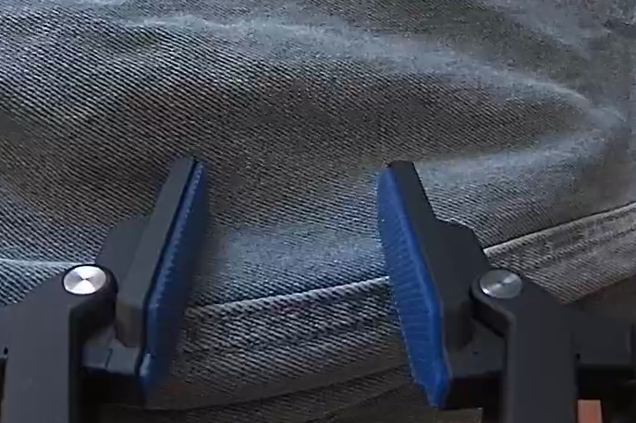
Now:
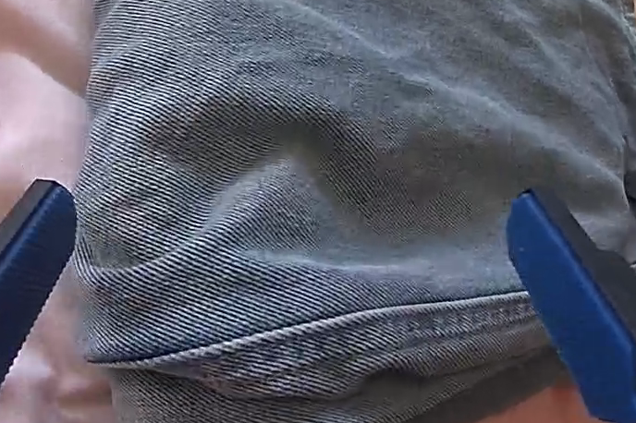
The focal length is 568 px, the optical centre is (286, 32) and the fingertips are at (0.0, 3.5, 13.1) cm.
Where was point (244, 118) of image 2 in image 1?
out of view
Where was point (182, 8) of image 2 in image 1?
out of view
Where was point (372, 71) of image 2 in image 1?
[63, 27]
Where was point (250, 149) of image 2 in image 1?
out of view
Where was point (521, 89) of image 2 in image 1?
[375, 2]
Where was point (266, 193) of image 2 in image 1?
out of view
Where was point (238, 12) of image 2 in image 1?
out of view
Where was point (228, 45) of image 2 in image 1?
out of view
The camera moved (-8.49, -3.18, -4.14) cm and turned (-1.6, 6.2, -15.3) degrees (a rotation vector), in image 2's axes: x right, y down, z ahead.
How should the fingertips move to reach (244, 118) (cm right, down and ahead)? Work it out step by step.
In image 1: out of view, so can't triangulate
Depth ≈ 13.2 cm
Right of the camera = (x - centre x) · depth / focal length = (244 - 286) · 13.2 / 568 = -1.0 cm
Down from the camera = (y - centre y) · depth / focal length = (118 - 32) · 13.2 / 568 = 2.0 cm
From the fingertips = (right, down, depth) - fingertips = (-1.0, 2.0, 13.2) - (0.0, 3.5, 13.1) = (-1.0, -1.5, 0.1) cm
Would the fingertips close on that exact spot? maybe
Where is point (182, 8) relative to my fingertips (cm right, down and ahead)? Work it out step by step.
In image 1: out of view, so can't triangulate
Depth ≈ 14.7 cm
Right of the camera = (x - centre x) · depth / focal length = (182 - 286) · 14.7 / 568 = -2.7 cm
Down from the camera = (y - centre y) · depth / focal length = (8 - 32) · 14.7 / 568 = -0.6 cm
From the fingertips = (right, down, depth) - fingertips = (-2.7, -0.6, 14.7) - (0.0, 3.5, 13.1) = (-2.7, -4.1, 1.6) cm
Would the fingertips close on that exact spot? no
